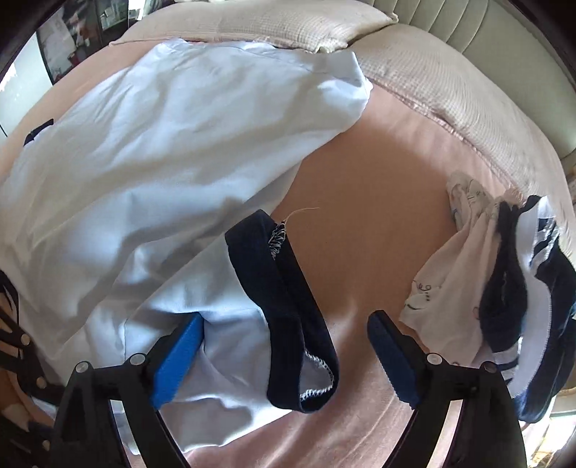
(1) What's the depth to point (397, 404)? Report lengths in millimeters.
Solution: Roughly 91 mm
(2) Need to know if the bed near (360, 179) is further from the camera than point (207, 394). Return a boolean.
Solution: True
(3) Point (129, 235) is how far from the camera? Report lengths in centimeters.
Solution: Roughly 11.4 cm
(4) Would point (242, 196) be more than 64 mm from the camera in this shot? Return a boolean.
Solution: True
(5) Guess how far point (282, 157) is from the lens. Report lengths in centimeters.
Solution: Roughly 15.0 cm
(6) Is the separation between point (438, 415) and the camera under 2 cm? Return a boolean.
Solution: False
